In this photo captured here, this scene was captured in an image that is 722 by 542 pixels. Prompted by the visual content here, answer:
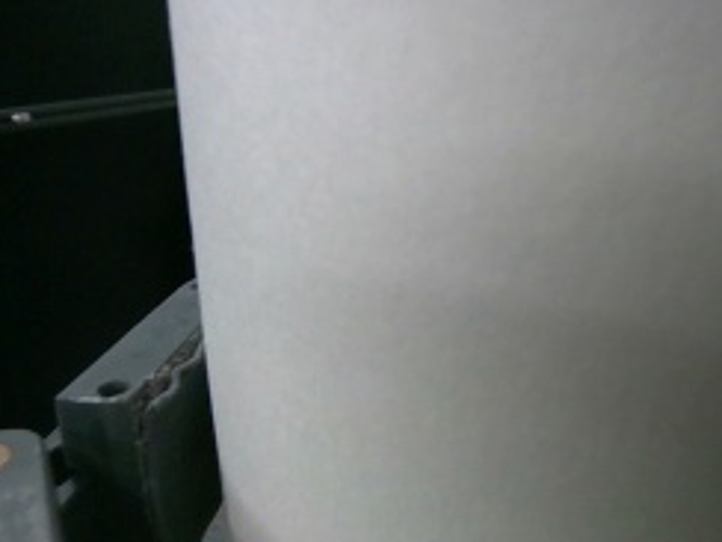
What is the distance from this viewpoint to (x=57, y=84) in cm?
127.3

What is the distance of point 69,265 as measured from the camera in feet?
4.241

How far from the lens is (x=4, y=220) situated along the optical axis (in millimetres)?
1229

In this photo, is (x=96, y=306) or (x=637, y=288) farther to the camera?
(x=96, y=306)

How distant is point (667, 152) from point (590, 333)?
14mm

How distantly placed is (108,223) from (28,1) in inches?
16.17

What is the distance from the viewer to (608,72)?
0.132 ft

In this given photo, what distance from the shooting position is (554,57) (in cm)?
4.1

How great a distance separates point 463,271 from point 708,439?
24 millimetres

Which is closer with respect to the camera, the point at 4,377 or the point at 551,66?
the point at 551,66

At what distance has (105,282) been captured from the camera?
133.4cm

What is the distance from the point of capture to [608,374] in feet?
0.153

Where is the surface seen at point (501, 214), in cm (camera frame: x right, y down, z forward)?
(1.0, -0.4, 4.5)

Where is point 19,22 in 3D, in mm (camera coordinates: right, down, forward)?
(-589, -438, 1223)

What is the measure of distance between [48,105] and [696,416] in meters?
1.381

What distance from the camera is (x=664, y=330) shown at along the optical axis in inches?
1.76

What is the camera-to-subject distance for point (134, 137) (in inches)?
53.31

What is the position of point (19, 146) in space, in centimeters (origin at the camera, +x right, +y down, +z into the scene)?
(-59.2, -22.1, 123.7)

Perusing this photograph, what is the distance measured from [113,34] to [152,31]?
7.7 centimetres

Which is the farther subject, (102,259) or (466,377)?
(102,259)

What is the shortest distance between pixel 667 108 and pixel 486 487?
0.107ft
